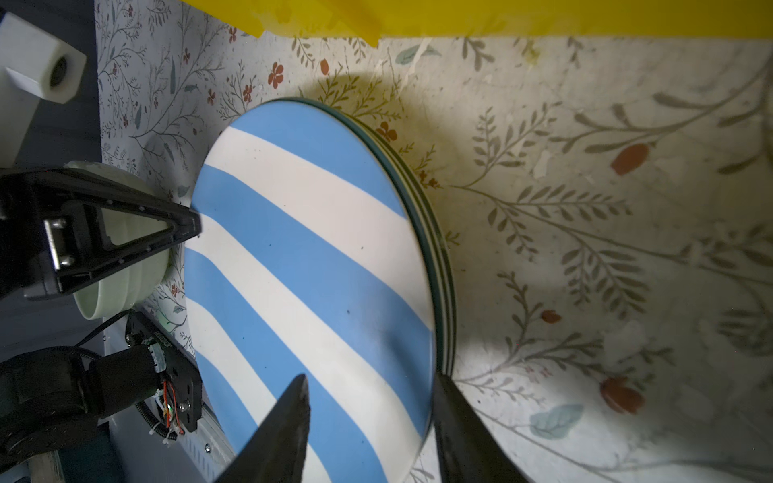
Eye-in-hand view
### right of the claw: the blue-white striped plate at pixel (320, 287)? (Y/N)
N

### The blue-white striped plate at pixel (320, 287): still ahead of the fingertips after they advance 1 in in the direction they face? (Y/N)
Y

